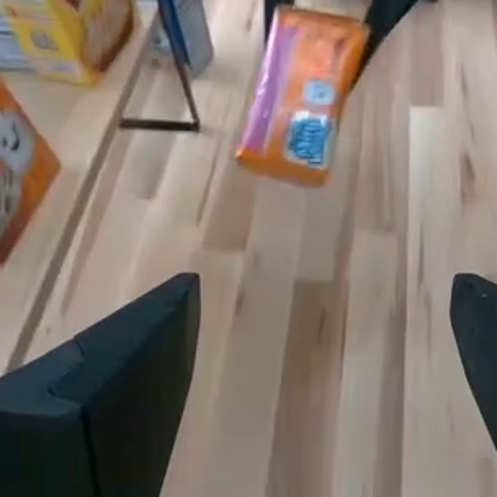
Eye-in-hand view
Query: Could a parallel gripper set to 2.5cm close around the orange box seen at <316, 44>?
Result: No
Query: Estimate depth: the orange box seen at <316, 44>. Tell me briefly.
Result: It's about 22.5cm away.
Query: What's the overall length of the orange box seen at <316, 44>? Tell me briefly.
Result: Looks like 7.3cm.
